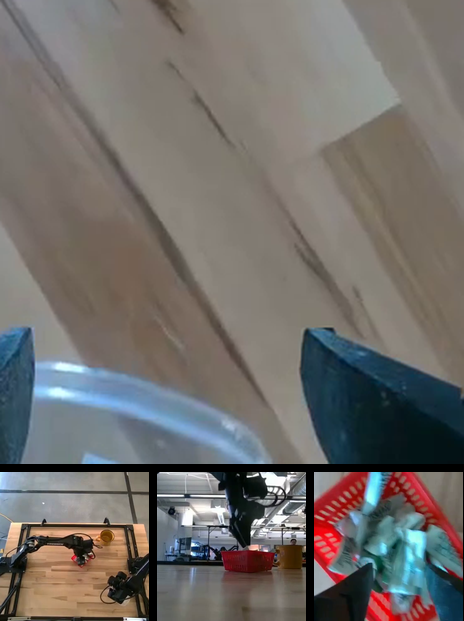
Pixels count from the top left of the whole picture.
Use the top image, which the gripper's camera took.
**Question:** Please identify which of the spot at (386,150) and the spot at (77,373) is nearest the camera.
**Answer:** The spot at (77,373)

**Question:** Please identify which of the spot at (380,401) and the spot at (37,290) is nearest the camera.
**Answer:** The spot at (380,401)

**Question:** If I'm looking through this camera, how far away is the spot at (107,283)? Round it.
**Answer:** Approx. 0.17 metres

**Question:** Estimate depth: the spot at (162,52). Round it.
**Answer:** Approx. 0.18 metres

